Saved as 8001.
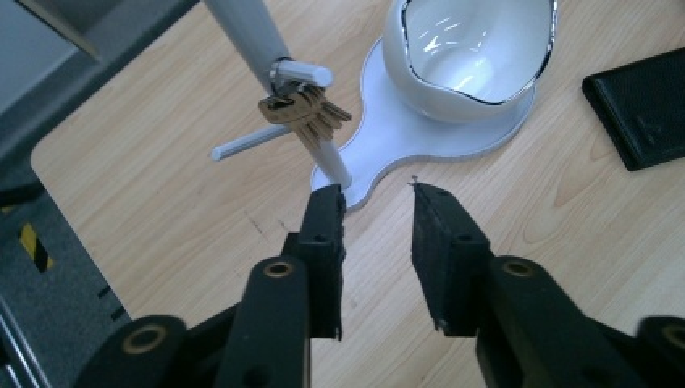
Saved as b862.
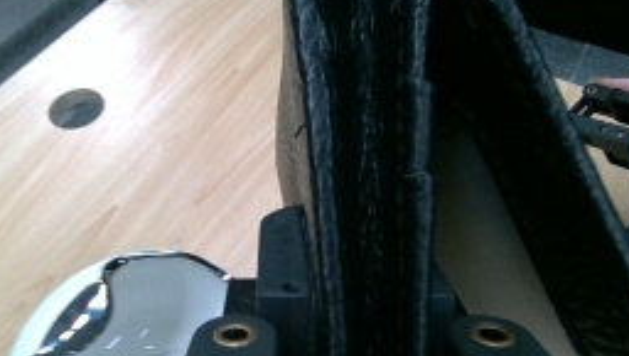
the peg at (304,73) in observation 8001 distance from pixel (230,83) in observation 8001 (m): 0.291
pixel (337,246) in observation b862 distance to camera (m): 0.073
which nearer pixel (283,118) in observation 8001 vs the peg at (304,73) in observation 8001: peg at (304,73) in observation 8001
